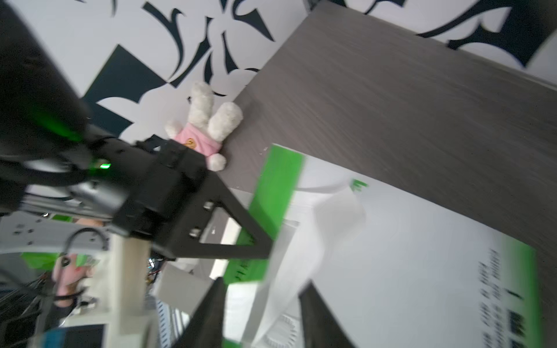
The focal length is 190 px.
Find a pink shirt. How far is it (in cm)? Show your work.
Location: (190, 137)
Edge pixels: (181, 131), (214, 153)
Apparent size = √((214 − 181)² + (153 − 131)²) = 40 px
Actual size ≈ 11.1 cm
Distance = focal length × actual size / apparent size = 190 × 11.1 / 40 = 52.7 cm
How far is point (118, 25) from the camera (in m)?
0.46
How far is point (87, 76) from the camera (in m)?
0.50
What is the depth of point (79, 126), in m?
0.12
